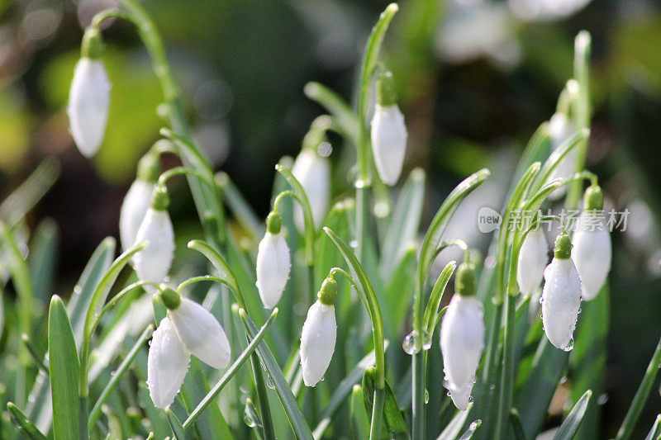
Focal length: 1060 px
So how far away from us is the narrow green leaf at (573, 418) in this picture? Roughly is fine.
Answer: 22 centimetres
From this vantage point, how far off is the spot at (597, 361)? Roughly is fine.
Answer: 25 centimetres
How far from the camera would you say the dewy leaf at (388, 407) is? Roughly is fine.
Answer: 22 centimetres
